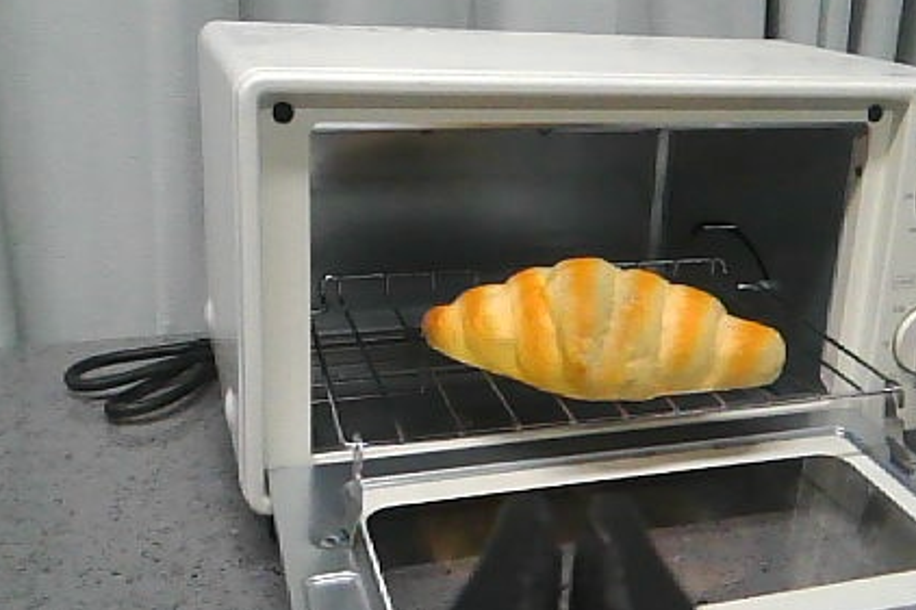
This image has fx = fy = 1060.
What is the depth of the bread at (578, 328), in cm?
47.0
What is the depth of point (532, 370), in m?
0.44
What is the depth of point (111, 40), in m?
0.66
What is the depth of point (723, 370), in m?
0.46
